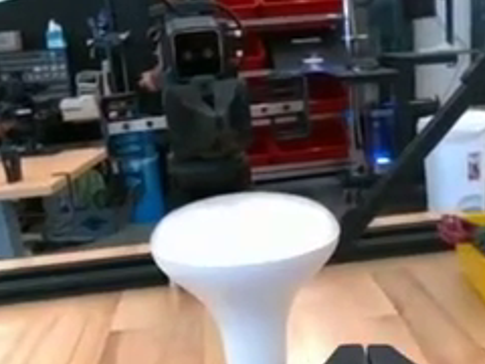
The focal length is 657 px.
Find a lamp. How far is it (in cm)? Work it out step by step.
Pixel: (245, 282)
Opposite edges: (151, 252), (291, 304)
Span in the image = √((291 - 151)² + (304 - 252)²) = 149 px
Actual span ≈ 7.1 cm
Depth = focal length · actual span / span in the image = 657 · 7.1 / 149 = 31.3 cm
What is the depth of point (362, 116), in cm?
411.3
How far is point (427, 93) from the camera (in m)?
4.214
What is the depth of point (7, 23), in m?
4.439
